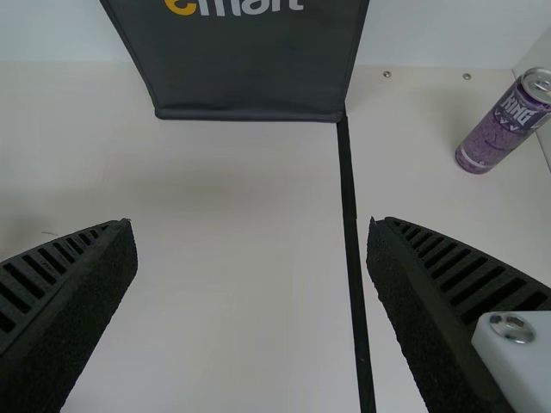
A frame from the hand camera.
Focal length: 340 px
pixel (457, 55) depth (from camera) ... 23 in
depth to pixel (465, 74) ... 23 in
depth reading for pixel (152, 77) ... 19 in
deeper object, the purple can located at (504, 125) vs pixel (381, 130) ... Pixel (381, 130)
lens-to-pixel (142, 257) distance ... 17 in
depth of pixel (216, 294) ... 17 in
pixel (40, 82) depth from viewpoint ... 22 in
